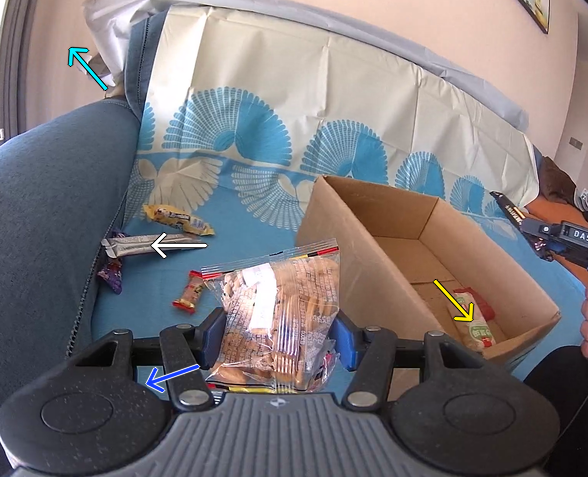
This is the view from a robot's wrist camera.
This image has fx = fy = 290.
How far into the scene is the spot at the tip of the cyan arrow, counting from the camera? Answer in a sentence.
It's about 496 millimeters away.
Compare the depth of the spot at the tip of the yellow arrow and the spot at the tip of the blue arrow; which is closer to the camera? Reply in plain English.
The spot at the tip of the blue arrow, I think.
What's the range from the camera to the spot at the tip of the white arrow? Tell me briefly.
Maybe 347 millimeters.
